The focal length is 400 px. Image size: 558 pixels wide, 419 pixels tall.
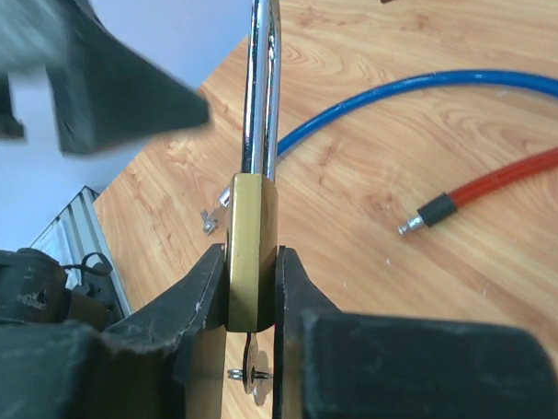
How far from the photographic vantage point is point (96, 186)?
68.8 cm

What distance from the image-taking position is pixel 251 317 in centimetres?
10.5

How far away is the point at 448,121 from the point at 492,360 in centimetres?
36.1

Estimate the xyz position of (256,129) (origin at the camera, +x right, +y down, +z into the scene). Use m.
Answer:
(-0.007, -0.025, 0.122)

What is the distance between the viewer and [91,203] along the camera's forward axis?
64.4cm

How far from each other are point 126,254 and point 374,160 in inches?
13.52

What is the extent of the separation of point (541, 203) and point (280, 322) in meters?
0.28

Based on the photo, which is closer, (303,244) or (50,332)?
(50,332)

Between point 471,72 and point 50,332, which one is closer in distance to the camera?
point 50,332

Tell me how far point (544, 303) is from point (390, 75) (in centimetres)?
26.6

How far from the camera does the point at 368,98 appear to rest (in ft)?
1.36

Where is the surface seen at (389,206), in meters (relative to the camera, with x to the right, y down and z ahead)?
(0.095, -0.002, 0.345)

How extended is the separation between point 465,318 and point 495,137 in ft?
0.49

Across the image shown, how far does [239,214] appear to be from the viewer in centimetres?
11.1

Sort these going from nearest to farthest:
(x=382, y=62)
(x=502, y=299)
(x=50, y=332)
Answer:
(x=50, y=332) → (x=502, y=299) → (x=382, y=62)

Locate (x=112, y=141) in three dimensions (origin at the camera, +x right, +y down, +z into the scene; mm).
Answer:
(-76, -31, 176)

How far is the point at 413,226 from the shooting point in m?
0.31

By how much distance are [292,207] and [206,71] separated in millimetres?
386

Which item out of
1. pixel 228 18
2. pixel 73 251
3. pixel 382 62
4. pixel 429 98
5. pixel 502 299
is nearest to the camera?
pixel 502 299

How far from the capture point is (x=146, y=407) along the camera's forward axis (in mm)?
53

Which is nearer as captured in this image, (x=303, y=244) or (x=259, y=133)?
(x=259, y=133)

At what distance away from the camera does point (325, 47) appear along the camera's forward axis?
0.51 meters

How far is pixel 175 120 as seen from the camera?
172 millimetres
